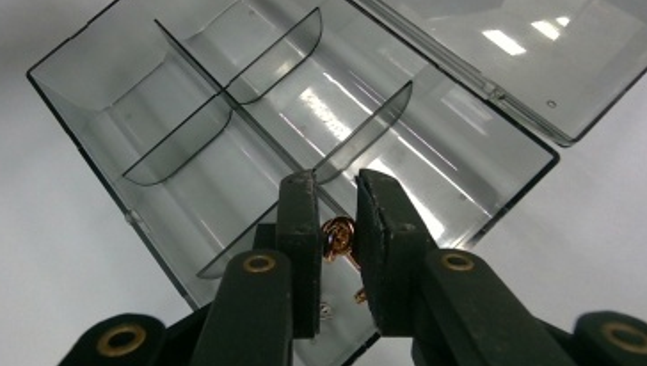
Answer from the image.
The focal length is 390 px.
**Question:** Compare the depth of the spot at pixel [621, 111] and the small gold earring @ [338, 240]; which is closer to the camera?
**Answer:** The small gold earring @ [338, 240]

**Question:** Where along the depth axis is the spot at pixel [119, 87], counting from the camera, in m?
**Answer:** 0.208 metres

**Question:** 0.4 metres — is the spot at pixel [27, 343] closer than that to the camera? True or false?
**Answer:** True

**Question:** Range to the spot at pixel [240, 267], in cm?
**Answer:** 6.7 centimetres

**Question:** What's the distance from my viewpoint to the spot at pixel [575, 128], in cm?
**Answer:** 17.2 centimetres

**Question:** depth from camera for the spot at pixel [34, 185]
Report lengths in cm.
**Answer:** 20.4 centimetres

